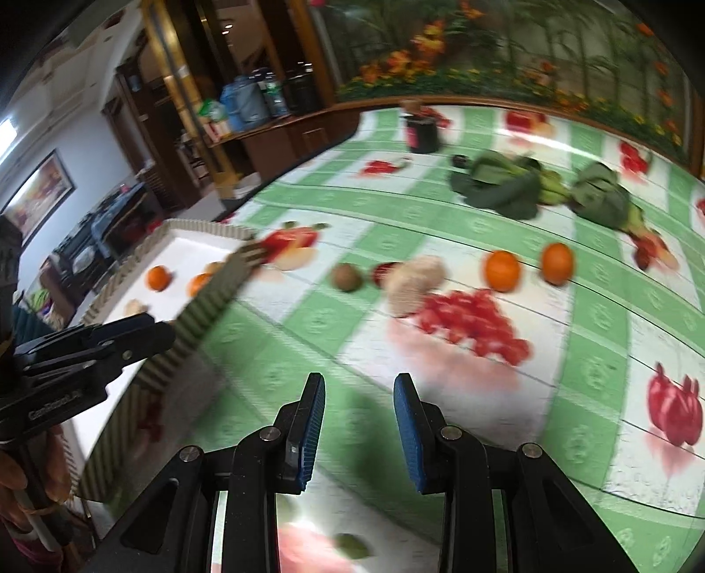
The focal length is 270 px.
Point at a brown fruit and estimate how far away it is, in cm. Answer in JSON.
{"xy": [346, 276], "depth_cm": 20.1}
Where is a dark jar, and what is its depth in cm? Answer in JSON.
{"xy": [421, 125], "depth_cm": 33.0}
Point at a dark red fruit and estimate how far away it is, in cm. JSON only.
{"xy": [382, 272], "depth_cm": 19.7}
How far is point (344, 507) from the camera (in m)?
0.117
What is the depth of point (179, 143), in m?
2.924
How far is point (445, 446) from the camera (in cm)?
7.1
